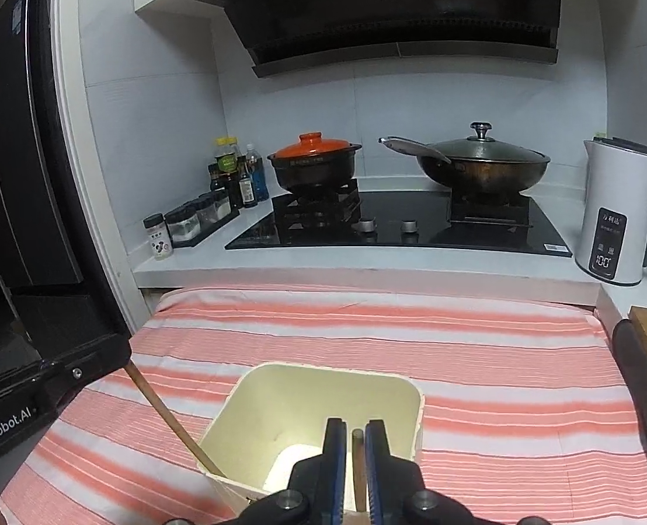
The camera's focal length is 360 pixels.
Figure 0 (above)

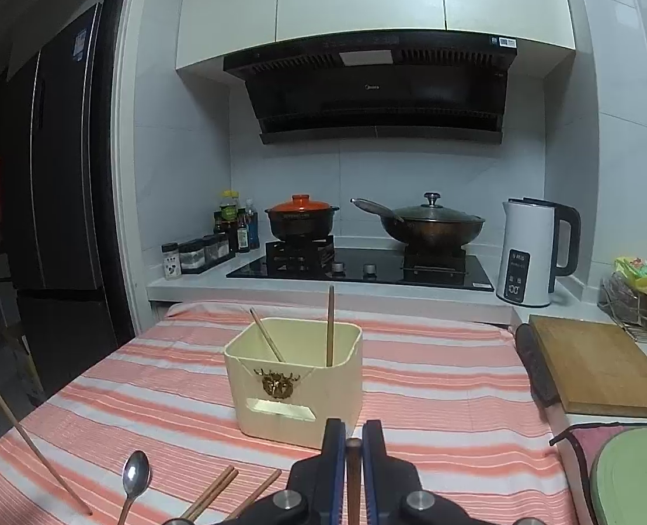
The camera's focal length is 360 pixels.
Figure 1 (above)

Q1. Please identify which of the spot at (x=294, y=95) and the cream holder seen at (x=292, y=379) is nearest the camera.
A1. Between the spot at (x=294, y=95) and the cream holder seen at (x=292, y=379), the lens is nearest to the cream holder seen at (x=292, y=379).

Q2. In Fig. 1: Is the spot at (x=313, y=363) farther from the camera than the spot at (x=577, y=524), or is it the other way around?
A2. Ranking the spot at (x=313, y=363) and the spot at (x=577, y=524) by depth, the farther comes out as the spot at (x=313, y=363).

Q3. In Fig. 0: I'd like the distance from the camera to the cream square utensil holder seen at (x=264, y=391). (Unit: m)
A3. The camera sees the cream square utensil holder seen at (x=264, y=391) at a depth of 0.319 m.

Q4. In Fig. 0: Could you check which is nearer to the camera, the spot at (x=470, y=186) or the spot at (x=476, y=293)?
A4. When the spot at (x=470, y=186) and the spot at (x=476, y=293) are compared by distance to the camera, the closer is the spot at (x=476, y=293).

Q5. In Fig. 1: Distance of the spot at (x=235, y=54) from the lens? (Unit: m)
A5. Along the camera's viewing axis, the spot at (x=235, y=54) is 1.010 m out.

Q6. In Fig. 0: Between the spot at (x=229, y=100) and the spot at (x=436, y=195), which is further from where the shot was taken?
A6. In terms of distance to the camera, between the spot at (x=436, y=195) and the spot at (x=229, y=100) the larger belongs to the spot at (x=229, y=100).

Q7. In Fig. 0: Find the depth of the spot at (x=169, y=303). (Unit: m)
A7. The spot at (x=169, y=303) is at a depth of 0.736 m.

